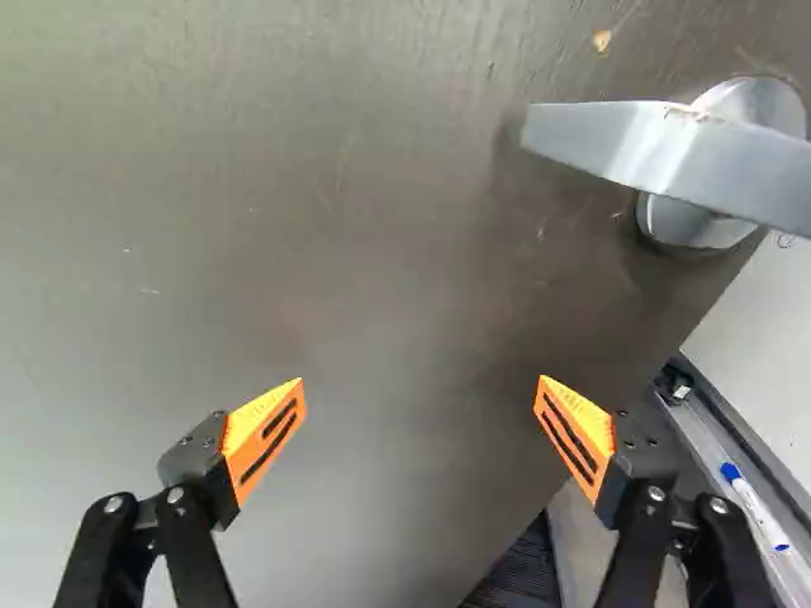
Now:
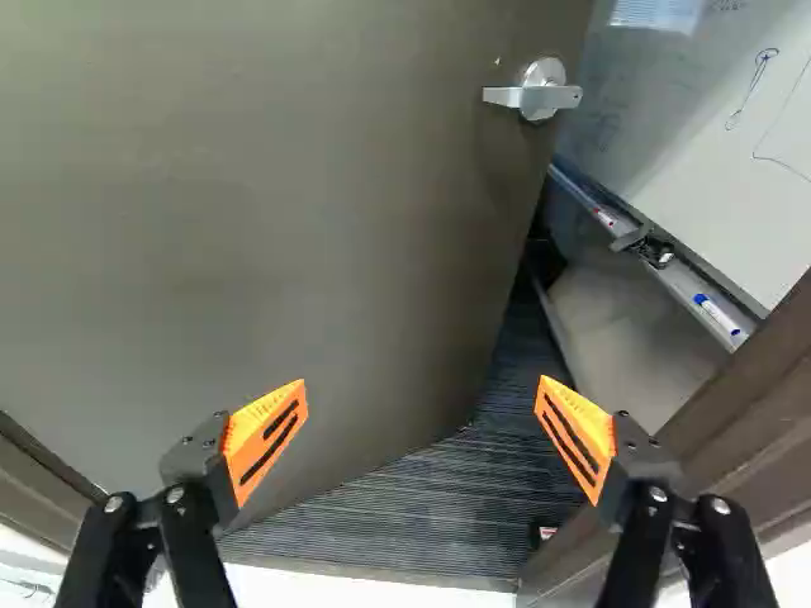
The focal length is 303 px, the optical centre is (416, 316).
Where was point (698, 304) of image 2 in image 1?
[728, 482]
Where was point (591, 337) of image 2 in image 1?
hidden
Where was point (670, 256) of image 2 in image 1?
[689, 392]
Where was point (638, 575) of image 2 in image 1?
on the gripper
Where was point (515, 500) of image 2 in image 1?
out of view
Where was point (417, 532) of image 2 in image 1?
out of view
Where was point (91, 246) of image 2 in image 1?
out of view
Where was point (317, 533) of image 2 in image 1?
out of view
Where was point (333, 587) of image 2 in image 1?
out of view
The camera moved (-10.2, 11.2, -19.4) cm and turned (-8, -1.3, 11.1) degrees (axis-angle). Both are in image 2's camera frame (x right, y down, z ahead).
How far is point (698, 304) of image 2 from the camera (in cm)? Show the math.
In image 1: (728, 482)
Lens distortion: too large to triangulate
Estimated depth ~ 62.2 cm
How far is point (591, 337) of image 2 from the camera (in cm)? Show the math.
In image 1: hidden, so can't triangulate
Estimated depth ~ 126.8 cm
